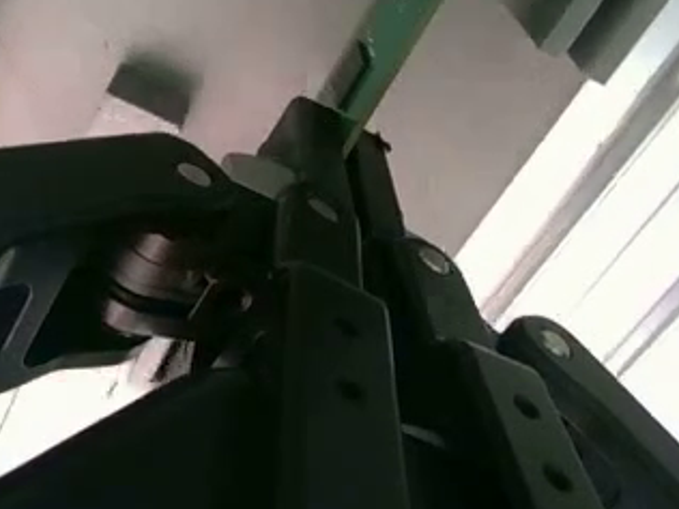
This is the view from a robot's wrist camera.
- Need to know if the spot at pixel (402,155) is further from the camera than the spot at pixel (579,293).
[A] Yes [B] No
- [B] No
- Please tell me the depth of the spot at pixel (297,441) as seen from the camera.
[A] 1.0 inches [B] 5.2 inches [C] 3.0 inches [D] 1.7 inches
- [C] 3.0 inches
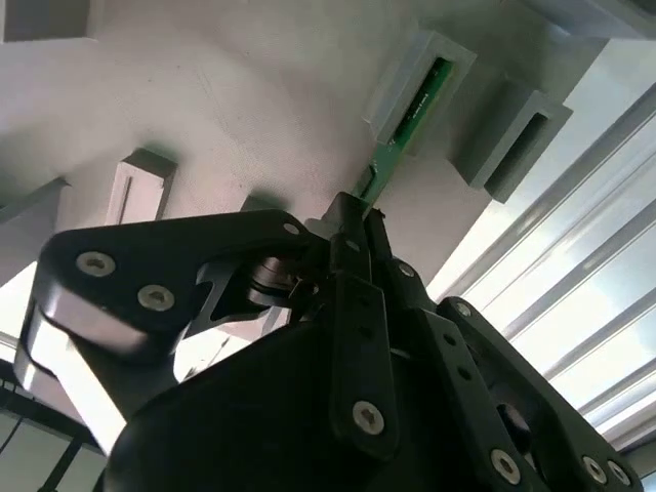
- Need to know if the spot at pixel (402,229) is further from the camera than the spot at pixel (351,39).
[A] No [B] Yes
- [B] Yes
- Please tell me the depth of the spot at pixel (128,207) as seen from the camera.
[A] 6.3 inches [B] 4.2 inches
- [A] 6.3 inches
